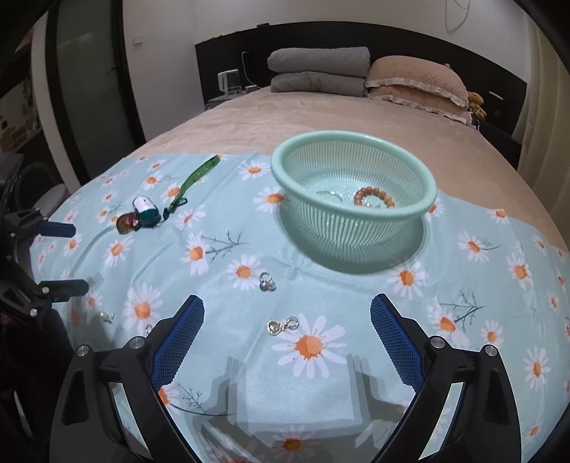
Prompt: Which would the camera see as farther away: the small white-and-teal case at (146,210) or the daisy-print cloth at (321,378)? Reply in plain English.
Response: I think the small white-and-teal case.

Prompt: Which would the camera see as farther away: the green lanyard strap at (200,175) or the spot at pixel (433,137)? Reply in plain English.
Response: I think the spot at pixel (433,137).

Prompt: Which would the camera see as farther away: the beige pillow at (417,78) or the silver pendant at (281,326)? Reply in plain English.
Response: I think the beige pillow.

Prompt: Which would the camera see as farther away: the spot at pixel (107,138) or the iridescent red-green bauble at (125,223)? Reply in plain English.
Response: I think the spot at pixel (107,138).

